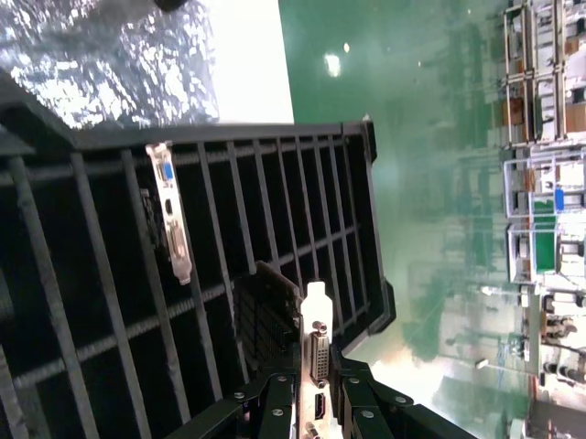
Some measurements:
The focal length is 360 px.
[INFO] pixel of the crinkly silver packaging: (101, 65)
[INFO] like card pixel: (170, 212)
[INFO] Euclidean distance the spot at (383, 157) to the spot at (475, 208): 268.4 cm
